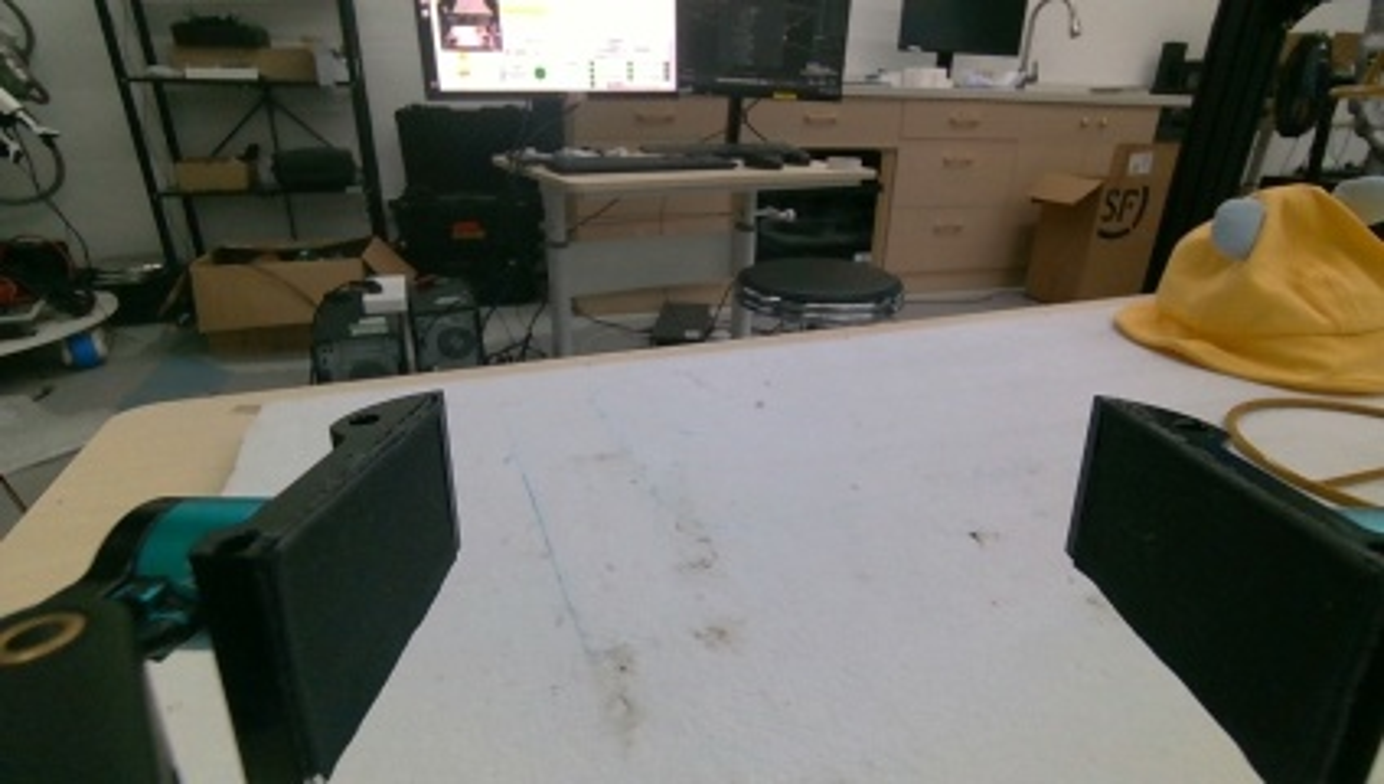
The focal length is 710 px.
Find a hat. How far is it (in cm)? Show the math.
Location: (1284, 295)
Opposite edges: (1248, 197), (1248, 377)
Apparent size = 377 − 197 = 180 px
Actual size ≈ 13.0 cm
Depth = focal length × actual size ÷ apparent size = 710 × 13.0 ÷ 180 = 51.3 cm
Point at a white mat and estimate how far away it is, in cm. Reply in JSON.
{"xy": [768, 556], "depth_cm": 28.4}
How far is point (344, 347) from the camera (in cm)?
138.4
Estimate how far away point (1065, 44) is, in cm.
318.6
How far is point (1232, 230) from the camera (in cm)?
49.3
